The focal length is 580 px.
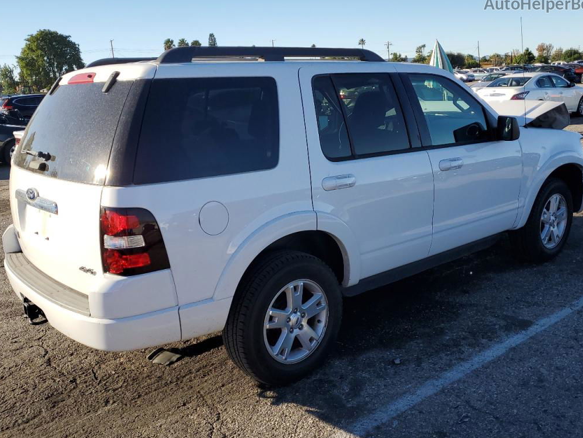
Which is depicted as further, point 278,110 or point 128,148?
point 278,110

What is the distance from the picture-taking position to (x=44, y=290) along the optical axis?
3382 millimetres

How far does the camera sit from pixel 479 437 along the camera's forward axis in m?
3.01

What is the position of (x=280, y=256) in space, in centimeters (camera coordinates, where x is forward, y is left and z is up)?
(344, 7, -22)

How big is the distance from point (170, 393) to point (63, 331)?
0.79 metres

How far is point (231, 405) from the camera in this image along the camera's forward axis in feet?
11.2

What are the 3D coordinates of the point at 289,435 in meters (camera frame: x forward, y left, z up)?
(3.12, 0.01, -1.18)

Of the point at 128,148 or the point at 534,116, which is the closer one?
the point at 128,148

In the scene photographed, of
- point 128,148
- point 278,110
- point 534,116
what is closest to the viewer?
point 128,148

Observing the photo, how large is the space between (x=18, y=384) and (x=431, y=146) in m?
3.30

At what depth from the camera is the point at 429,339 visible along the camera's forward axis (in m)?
4.15

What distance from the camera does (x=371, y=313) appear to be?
4696mm

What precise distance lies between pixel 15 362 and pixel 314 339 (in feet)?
6.98

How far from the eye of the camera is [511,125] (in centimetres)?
470

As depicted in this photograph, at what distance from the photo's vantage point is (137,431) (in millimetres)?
3215

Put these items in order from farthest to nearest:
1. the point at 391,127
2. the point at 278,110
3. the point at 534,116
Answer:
the point at 534,116
the point at 391,127
the point at 278,110

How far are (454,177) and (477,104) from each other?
79 centimetres

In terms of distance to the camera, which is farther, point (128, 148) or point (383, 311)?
point (383, 311)

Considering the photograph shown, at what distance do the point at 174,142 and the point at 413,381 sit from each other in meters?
2.05

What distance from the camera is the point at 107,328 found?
2950 mm

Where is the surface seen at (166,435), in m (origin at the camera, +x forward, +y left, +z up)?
(3.17, 0.69, -1.19)

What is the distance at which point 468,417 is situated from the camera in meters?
3.20

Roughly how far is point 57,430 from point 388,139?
2788mm
